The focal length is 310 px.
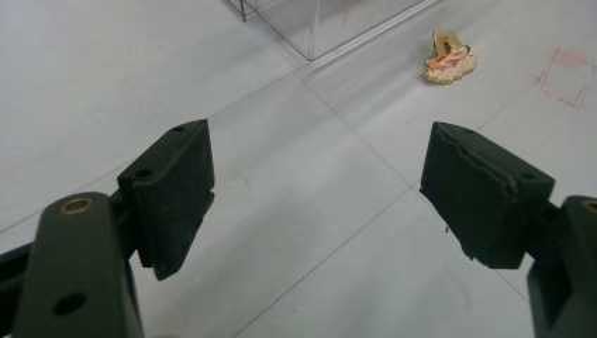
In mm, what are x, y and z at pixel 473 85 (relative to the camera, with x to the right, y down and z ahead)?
(105, -50, 182)

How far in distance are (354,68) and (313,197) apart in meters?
0.09

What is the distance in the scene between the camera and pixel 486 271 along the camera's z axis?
0.432ft

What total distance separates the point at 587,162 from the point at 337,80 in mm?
140

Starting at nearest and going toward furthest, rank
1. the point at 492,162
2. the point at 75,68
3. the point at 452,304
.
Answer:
the point at 492,162, the point at 452,304, the point at 75,68

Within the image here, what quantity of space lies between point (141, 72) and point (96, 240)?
14.3cm

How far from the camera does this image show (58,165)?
0.473 ft

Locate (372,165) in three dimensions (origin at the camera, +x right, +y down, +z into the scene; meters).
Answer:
(0.037, -0.002, 0.153)

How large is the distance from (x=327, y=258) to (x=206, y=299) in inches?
2.04

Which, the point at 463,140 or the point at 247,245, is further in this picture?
the point at 247,245

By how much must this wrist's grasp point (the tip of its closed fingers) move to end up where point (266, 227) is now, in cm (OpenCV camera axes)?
(-1.9, 3.0, 2.8)

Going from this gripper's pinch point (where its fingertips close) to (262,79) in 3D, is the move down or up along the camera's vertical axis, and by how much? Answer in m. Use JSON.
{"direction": "up", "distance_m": 0.047}

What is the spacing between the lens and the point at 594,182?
0.508 ft

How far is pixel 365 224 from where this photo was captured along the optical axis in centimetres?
13.9

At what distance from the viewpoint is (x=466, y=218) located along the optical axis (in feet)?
0.28

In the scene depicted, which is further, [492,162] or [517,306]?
[517,306]

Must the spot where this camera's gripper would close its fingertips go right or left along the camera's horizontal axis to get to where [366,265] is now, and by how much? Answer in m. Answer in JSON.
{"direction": "right", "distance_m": 0.024}

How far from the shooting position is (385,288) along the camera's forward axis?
126mm

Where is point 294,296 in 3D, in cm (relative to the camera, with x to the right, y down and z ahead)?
(-0.1, 5.1, 12.3)

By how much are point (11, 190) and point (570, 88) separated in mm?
305

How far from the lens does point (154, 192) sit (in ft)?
0.23

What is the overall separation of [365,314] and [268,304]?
3.9 centimetres

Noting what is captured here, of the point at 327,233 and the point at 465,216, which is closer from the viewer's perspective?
the point at 465,216

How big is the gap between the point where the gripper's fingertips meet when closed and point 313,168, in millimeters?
43

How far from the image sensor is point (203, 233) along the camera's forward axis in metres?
0.13

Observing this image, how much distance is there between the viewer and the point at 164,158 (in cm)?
7.9

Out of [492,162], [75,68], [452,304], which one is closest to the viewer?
[492,162]
